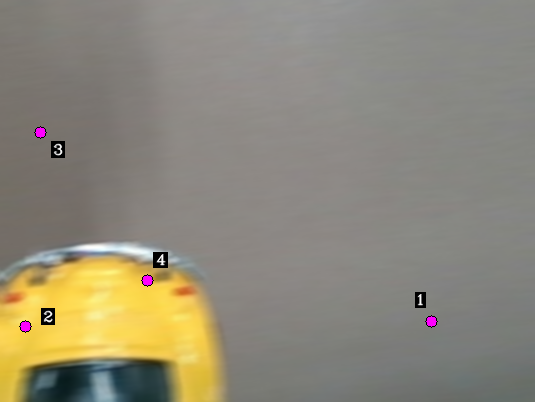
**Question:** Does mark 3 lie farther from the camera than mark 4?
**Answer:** yes

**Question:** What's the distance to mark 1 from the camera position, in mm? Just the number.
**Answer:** 255

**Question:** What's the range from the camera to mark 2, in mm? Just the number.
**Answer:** 135

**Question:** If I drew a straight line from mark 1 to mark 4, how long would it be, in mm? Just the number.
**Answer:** 138

